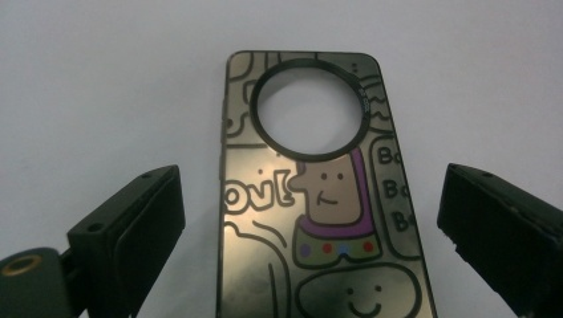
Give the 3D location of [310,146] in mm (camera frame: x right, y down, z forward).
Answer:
(14, -6, 142)

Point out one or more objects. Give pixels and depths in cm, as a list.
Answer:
- phone case [319,219]: 11.4 cm

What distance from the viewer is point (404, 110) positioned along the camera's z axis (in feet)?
0.504

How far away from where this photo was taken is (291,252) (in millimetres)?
108

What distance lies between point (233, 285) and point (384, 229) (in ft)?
0.201

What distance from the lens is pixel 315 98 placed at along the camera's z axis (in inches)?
6.03

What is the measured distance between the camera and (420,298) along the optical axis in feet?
0.344

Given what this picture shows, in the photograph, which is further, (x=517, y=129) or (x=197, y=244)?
(x=517, y=129)

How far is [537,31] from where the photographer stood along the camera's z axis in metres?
0.184

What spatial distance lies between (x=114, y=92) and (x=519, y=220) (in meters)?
0.169

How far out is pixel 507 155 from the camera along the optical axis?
0.483 feet

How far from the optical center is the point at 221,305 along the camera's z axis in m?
0.100

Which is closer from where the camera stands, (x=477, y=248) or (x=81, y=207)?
(x=477, y=248)

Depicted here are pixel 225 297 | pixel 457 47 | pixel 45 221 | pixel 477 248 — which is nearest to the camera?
pixel 477 248

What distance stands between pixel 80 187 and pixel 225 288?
0.267 feet

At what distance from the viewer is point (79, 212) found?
123 mm

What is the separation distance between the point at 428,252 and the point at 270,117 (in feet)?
0.316

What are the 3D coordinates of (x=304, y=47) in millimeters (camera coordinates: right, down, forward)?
(13, -65, 166)
